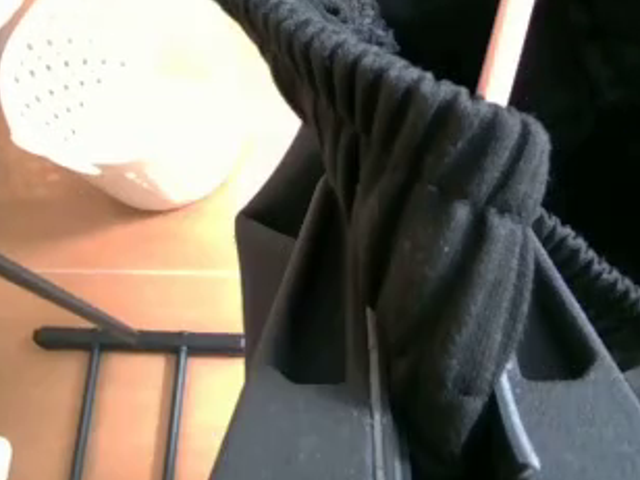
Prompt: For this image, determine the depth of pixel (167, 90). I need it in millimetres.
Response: About 1548 mm.

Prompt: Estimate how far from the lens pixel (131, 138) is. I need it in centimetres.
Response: About 152.5 cm.

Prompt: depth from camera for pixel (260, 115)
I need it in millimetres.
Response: About 1418 mm.

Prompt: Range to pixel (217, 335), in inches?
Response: About 50.9 in.

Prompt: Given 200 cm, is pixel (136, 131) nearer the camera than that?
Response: Yes.

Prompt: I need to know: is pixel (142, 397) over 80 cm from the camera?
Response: Yes.

